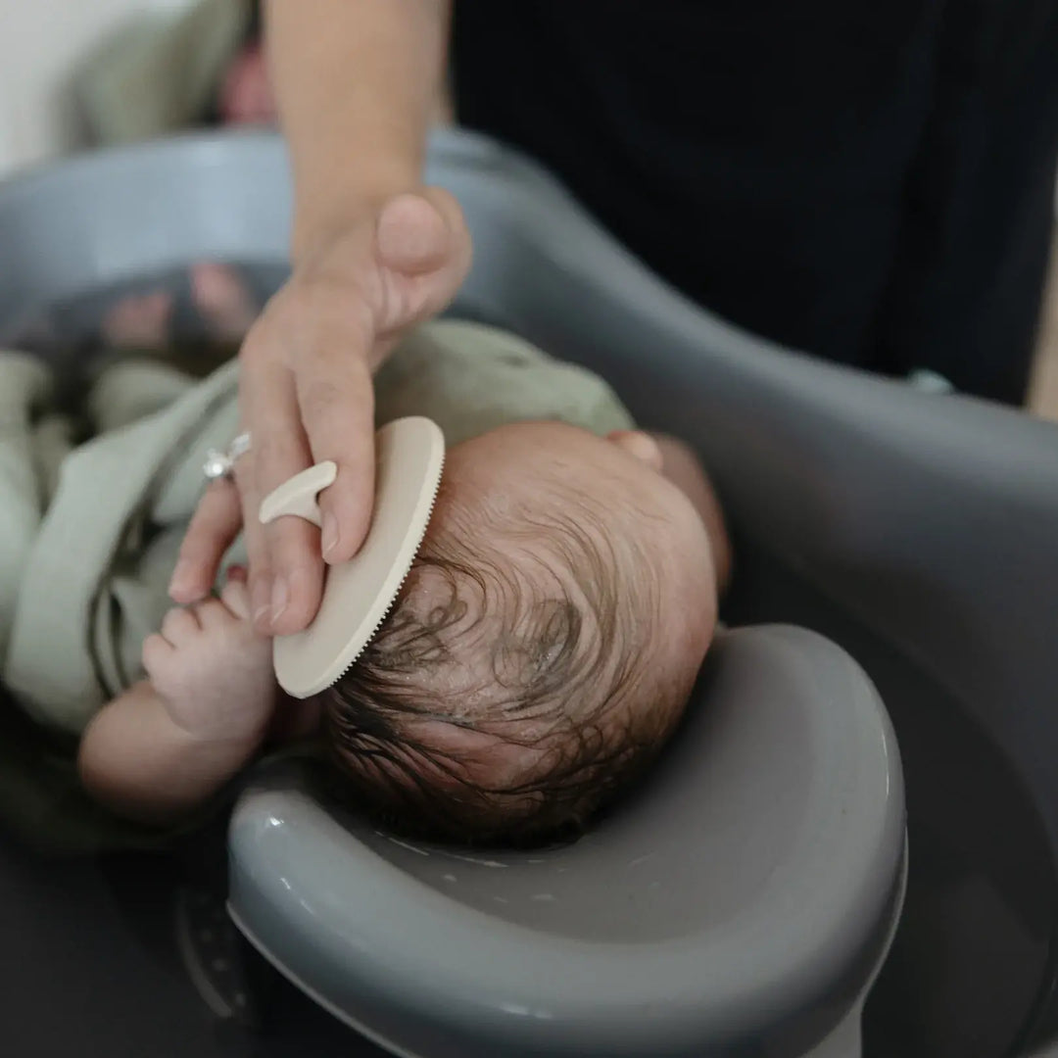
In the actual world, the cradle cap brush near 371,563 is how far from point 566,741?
6.8 cm.
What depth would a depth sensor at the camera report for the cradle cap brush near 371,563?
38.3 cm.
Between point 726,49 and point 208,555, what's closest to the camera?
Point 208,555.
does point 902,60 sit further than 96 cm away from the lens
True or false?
False.
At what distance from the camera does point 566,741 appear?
40.2 cm.
